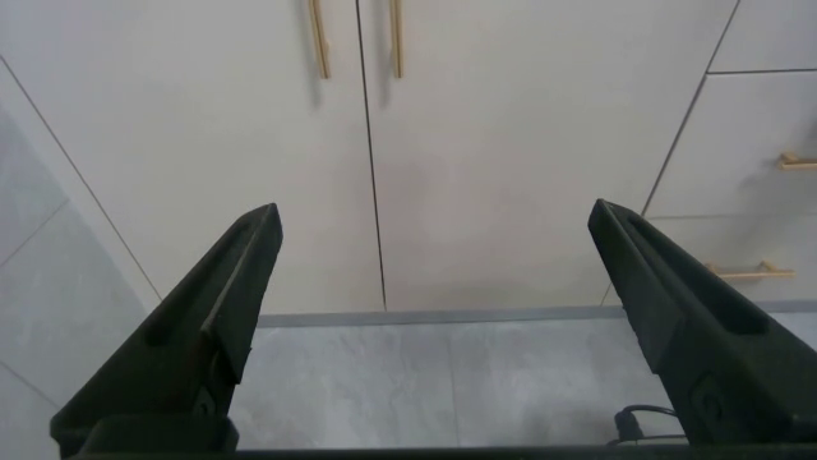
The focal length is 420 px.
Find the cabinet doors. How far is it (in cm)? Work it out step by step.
Location: (512, 152)
Edge pixels: (374, 154), (665, 154)
Span in pixels = 665 - 374 = 291 px
Actual span: about 39.4 cm
Depth = focal length * actual span / span in pixels = 420 * 39.4 / 291 = 56.9 cm
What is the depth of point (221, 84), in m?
0.481
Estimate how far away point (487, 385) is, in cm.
77.1
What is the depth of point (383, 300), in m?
0.750
